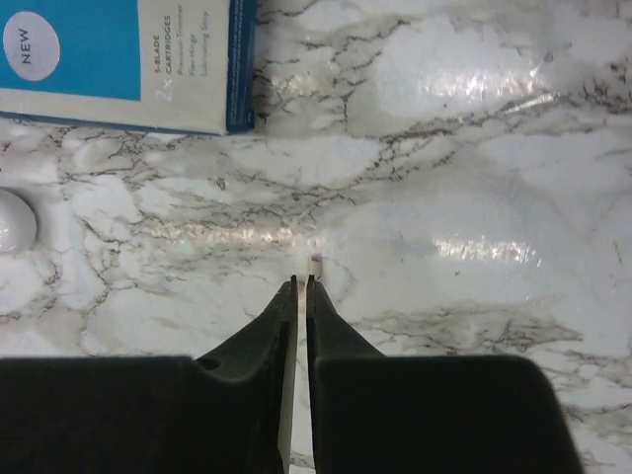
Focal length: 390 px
Q: Guess how far the spot at (382, 276) is from the lens. In millimetres, please.
A: 210
Q: depth from camera for the spot at (339, 414)
In millimetres, please.
A: 33
Q: What's the depth to the spot at (252, 224)? In millimetres, please.
A: 213
Q: What is the Euclidean distance between the spot at (339, 414) and the spot at (220, 294)? In millimetres, please.
A: 208
